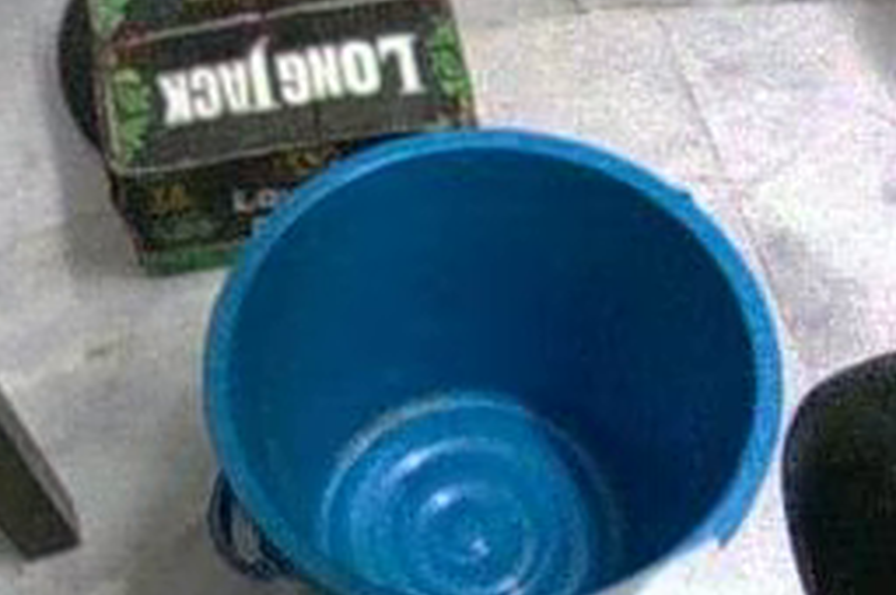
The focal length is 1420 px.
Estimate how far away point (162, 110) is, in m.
0.856
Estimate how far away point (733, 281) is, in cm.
67.4
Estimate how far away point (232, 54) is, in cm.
86.6
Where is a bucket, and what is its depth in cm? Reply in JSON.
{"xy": [484, 390], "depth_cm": 87.2}
